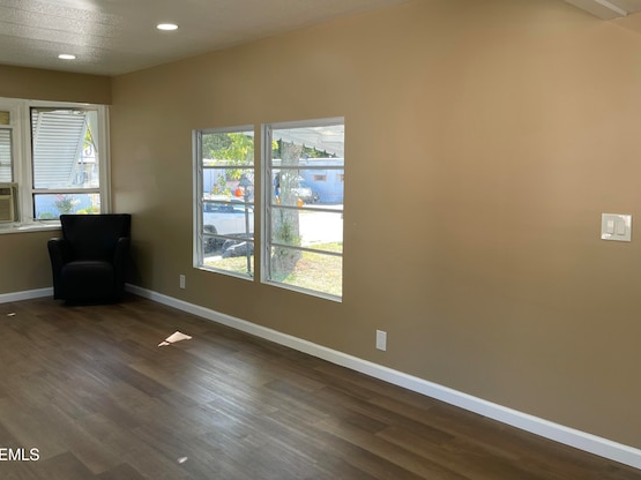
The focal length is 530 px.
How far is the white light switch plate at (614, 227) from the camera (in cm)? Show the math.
Edge pixels: (600, 227), (631, 227)
Actual span: about 14.7 cm
Span in pixels = 631 - 600 = 31 px
Distance from the camera = focal length * actual span / span in pixels = 530 * 14.7 / 31 = 251.3 cm
